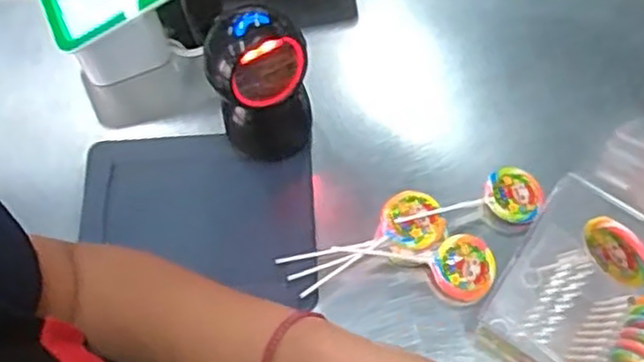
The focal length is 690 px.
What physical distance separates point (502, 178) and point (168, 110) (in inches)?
14.66

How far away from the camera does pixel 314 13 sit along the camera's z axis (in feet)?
2.675

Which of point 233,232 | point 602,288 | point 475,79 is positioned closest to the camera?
point 602,288

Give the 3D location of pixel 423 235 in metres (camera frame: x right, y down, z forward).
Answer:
(0.097, 0.052, 0.648)

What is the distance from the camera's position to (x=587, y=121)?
725 mm

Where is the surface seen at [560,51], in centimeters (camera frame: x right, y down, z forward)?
(27.0, -14.7, 76.3)

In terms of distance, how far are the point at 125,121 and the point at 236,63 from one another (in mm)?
227

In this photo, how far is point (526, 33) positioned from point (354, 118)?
23.2 cm

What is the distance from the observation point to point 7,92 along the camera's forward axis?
2.655 ft

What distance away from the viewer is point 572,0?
31.77 inches

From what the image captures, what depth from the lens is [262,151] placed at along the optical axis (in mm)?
717

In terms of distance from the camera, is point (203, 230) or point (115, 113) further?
point (115, 113)

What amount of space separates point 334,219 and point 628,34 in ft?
1.424

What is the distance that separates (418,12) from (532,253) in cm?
35.1

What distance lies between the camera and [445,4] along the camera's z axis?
826mm

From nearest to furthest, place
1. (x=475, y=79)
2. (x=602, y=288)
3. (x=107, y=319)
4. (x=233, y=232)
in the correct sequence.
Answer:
(x=107, y=319), (x=602, y=288), (x=233, y=232), (x=475, y=79)

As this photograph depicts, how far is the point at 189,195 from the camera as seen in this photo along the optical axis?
2.287 feet

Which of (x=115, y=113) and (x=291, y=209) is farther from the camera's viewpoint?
(x=115, y=113)

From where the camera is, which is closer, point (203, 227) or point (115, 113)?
point (203, 227)

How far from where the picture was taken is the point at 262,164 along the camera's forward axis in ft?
2.338

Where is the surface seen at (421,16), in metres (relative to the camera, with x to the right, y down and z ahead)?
(0.119, -0.197, 0.817)

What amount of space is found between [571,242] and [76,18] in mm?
530

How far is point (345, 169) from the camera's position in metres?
0.709
